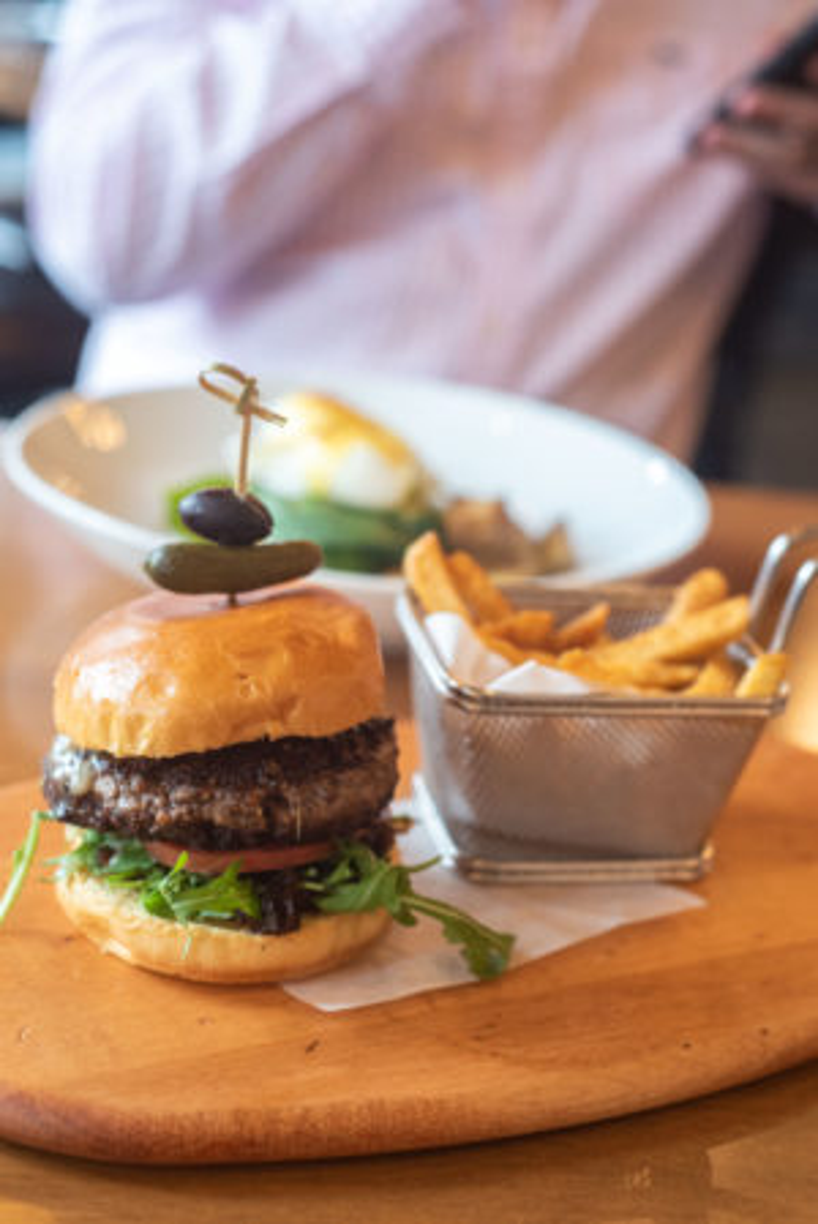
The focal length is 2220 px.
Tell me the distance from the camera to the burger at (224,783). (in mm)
About 654 millimeters.
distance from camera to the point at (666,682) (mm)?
About 758 millimeters.
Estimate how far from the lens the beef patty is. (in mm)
About 653 millimeters.
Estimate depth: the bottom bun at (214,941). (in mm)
About 656 millimeters.
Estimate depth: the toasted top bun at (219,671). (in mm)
About 656 millimeters.
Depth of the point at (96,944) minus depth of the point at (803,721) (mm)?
About -229 millimeters.
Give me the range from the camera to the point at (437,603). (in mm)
About 766 millimeters.
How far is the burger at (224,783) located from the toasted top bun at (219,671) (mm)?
About 33 millimeters.
